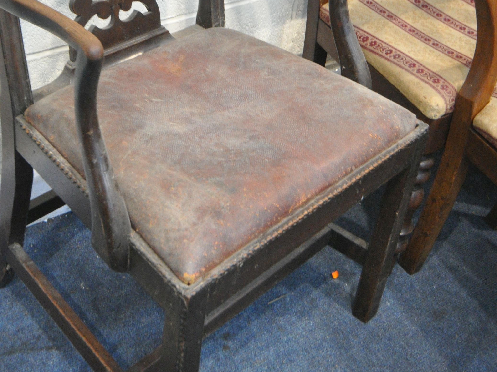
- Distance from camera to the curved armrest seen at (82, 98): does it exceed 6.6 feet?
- nope
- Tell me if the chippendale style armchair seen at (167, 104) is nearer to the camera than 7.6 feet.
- yep
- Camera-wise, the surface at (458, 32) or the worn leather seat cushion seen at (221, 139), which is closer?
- the worn leather seat cushion seen at (221, 139)
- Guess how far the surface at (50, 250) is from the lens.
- ~5.2 feet
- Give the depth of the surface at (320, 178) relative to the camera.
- ~3.7 feet
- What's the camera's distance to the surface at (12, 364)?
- ~4.5 feet
